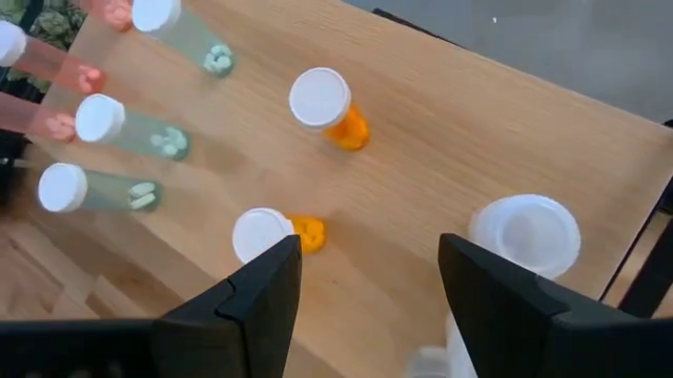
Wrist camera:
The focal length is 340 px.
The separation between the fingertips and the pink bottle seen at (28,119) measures two hundred seventy-eight millimetres.
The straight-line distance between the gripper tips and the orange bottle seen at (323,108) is sixty-six millimetres.
